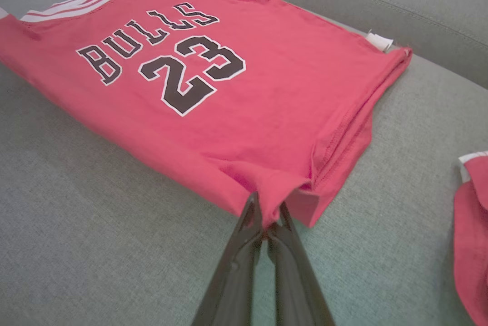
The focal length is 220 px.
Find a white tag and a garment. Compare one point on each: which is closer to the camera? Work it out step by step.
White tag: pixel (381, 43), depth ≈ 25.6 cm
Garment: pixel (230, 87), depth ≈ 21.1 cm
Depths: 21.1 < 25.6
Answer: garment
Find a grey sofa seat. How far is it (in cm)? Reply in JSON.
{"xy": [485, 37], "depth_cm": 35.2}
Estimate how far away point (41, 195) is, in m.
0.177
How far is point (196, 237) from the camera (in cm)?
16.1
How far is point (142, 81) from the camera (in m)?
0.213
